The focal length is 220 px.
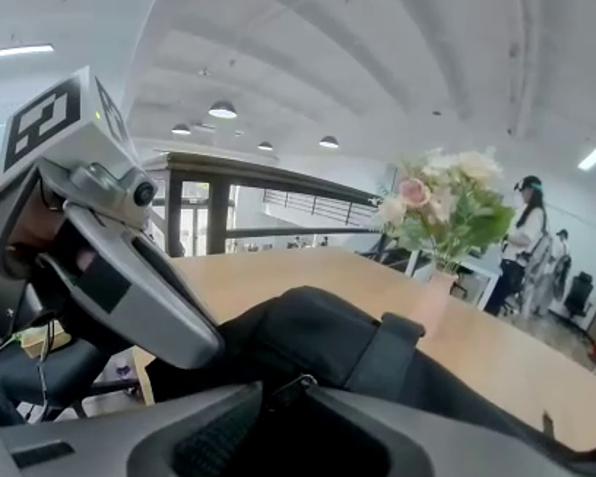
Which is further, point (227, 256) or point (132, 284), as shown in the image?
point (227, 256)

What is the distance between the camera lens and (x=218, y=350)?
0.307ft

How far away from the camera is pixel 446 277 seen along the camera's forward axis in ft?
1.07

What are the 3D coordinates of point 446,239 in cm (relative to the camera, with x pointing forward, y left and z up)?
(28.0, -20.5, 0.5)

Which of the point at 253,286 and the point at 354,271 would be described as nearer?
the point at 253,286

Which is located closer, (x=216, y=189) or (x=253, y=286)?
(x=253, y=286)

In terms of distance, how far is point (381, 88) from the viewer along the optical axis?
4415 millimetres

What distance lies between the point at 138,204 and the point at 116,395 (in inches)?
47.74

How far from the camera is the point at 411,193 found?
28.4 centimetres

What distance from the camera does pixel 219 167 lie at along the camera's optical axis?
0.64 meters

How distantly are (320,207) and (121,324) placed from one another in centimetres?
602.4

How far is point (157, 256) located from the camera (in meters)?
0.13

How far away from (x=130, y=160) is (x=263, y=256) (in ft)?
1.74

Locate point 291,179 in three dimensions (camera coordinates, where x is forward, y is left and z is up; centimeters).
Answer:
(84.6, 2.4, 22.6)

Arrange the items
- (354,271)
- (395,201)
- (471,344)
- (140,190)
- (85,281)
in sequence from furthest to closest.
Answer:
(354,271) → (471,344) → (395,201) → (140,190) → (85,281)

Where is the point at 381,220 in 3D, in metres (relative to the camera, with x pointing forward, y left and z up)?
(0.314, -0.121, 0.028)

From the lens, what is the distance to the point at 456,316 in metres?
0.47

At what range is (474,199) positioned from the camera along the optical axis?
0.865 ft

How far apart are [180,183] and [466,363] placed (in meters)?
0.78

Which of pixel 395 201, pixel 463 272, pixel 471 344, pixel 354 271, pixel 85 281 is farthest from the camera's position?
pixel 463 272

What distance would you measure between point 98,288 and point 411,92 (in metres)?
5.75

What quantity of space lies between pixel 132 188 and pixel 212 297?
28.6cm

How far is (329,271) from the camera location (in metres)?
0.61
